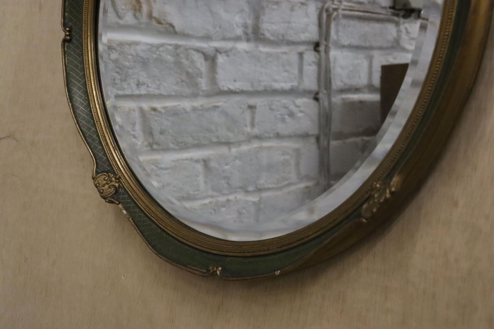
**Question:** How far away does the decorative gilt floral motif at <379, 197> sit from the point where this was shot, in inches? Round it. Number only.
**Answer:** 27

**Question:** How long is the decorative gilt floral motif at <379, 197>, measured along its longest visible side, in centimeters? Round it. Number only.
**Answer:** 6

